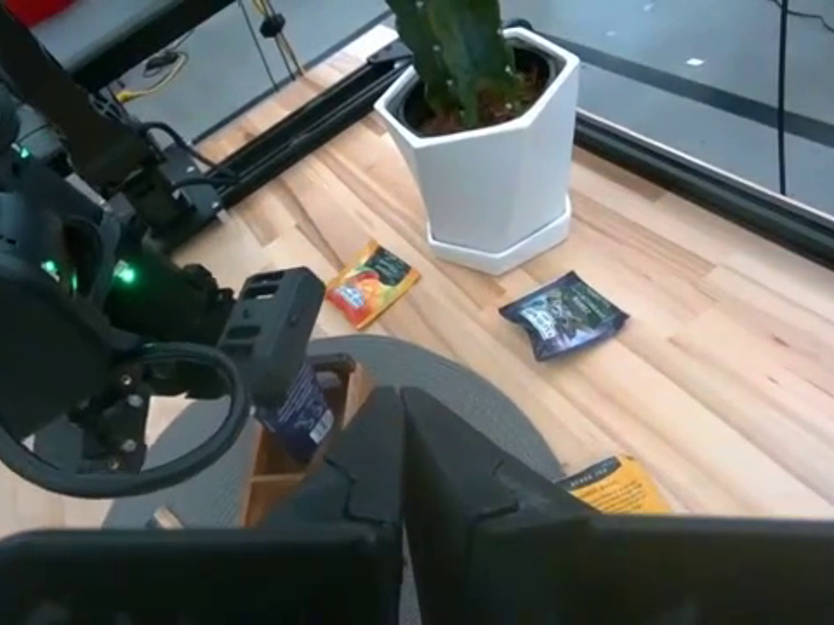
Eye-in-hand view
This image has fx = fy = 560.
Prompt: Suppose the image is a map with north at the top. Is the green cactus north of the orange packet @ (379,276)? Return JSON.
Response: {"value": "yes"}

Prompt: A hand reaching in from which edge of the photo is less likely to knock the dark tea packet @ (569,318), right or left? Return JSON.
Response: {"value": "left"}

Prompt: Would sliding the orange packet @ (379,276) a little rightward in the image bring it nearer to the yellow packet @ (612,485)? Return JSON.
Response: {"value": "yes"}

Prompt: A point one quarter of the way from the green cactus toward the dark blue packet @ (299,424) lies on which side of the green cactus, left or right? Return JSON.
Response: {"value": "left"}

Prompt: After rotating the image a quarter turn to the left, would the orange packet @ (379,276) sit below or above the yellow packet @ (612,485)? Return JSON.
Response: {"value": "below"}

Prompt: Seen from in front of a backlit sign showing this photo, does the green cactus appear to the right or left of the dark blue packet @ (299,424)? Return JSON.
Response: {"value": "right"}

